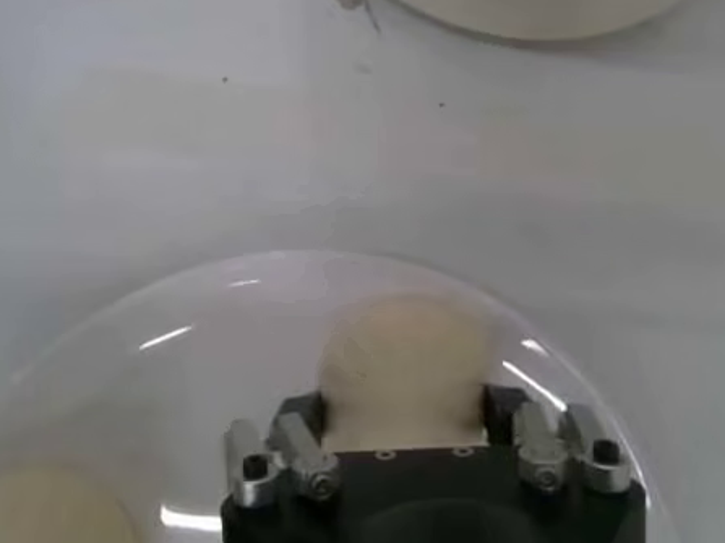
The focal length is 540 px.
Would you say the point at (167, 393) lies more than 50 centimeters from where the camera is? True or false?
False
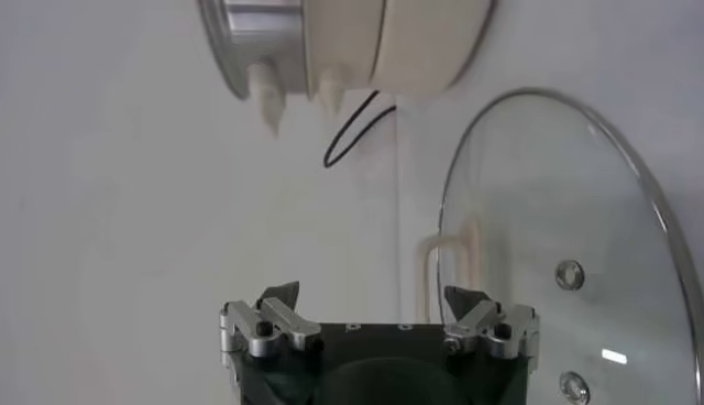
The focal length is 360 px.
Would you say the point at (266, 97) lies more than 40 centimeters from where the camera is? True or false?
False
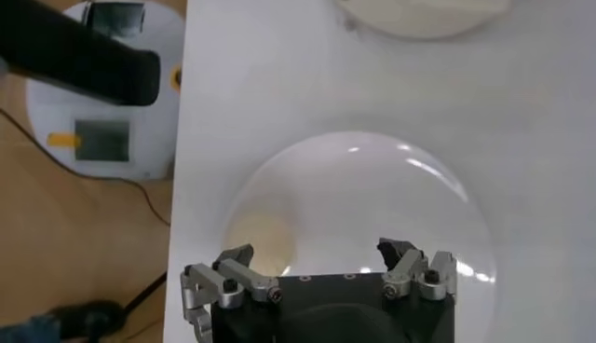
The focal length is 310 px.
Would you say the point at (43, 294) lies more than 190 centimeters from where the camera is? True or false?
False
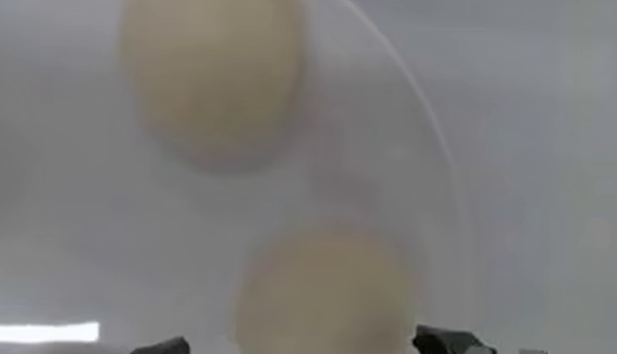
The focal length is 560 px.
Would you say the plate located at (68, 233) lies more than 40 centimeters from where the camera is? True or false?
False
